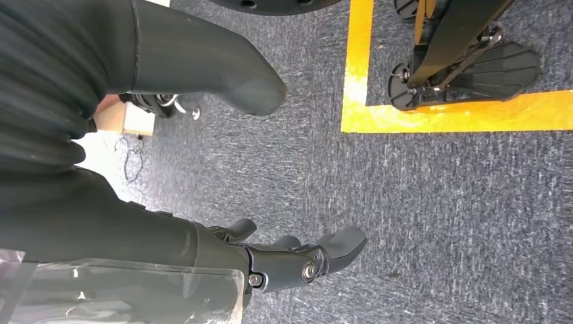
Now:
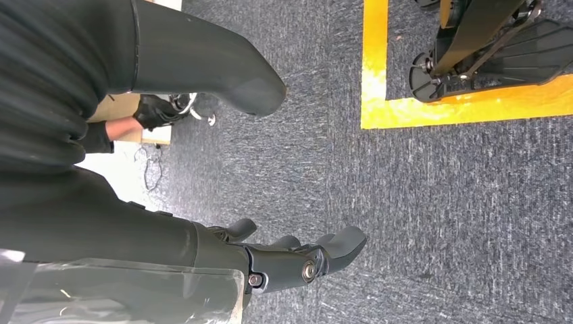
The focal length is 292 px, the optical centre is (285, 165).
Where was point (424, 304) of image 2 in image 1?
[390, 302]
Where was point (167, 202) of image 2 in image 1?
[146, 194]
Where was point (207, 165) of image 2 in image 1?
[189, 159]
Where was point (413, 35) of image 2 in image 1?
[394, 45]
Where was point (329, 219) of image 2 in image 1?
[306, 217]
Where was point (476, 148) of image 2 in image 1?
[445, 156]
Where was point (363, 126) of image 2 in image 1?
[343, 129]
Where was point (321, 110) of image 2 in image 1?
[304, 111]
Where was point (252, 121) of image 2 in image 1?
[236, 117]
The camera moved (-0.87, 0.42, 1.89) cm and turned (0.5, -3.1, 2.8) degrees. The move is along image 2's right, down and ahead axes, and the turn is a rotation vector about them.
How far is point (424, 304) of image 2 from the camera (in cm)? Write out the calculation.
In image 1: (390, 302)
Lens distortion: small
Corrected for the turn = (390, 302) rotated by (-0.5, 3.1, -2.8) degrees = (416, 302)
Parallax in x = 416 − 424 = -8 px, too small to triangulate
Estimated depth ≈ 62.2 cm
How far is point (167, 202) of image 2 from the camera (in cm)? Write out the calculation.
In image 1: (146, 194)
Lens distortion: small
Corrected for the turn = (146, 194) rotated by (-0.5, 3.1, -2.8) degrees = (166, 202)
Parallax in x = 166 − 167 = -1 px, too small to triangulate
Estimated depth ≈ 160.5 cm
